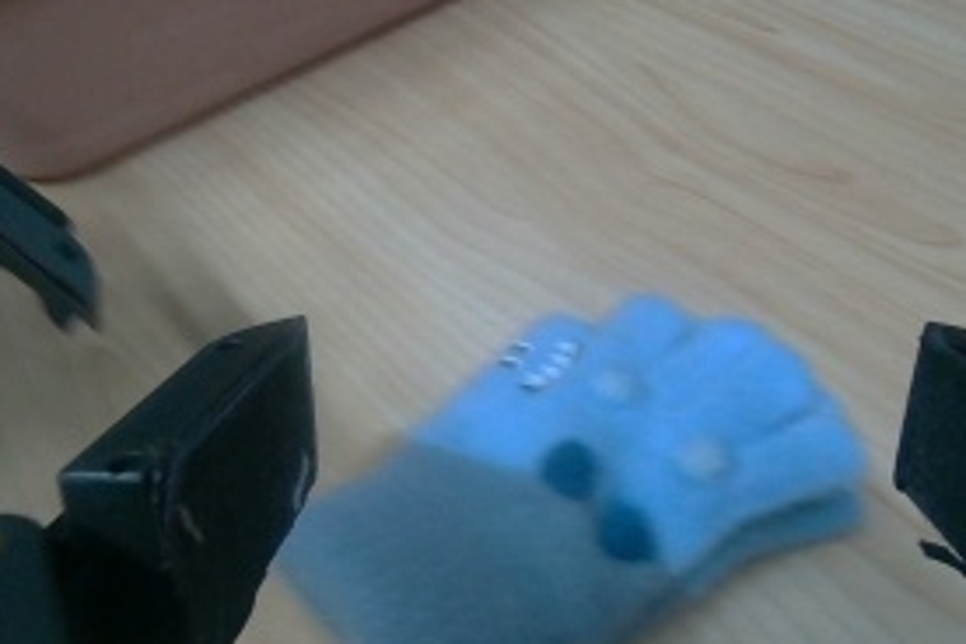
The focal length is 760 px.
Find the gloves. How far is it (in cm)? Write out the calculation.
Location: (631, 474)
Edges: (332, 628), (803, 365)
Apparent size = sqrt((803 - 332)**2 + (628 - 365)**2) = 539 px
Real size ~ 13.1 cm
Depth = focal length * real size / apparent size = 760 * 13.1 / 539 = 18.5 cm
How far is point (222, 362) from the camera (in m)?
0.082
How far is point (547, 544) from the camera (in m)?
0.172
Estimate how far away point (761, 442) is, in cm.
18.7
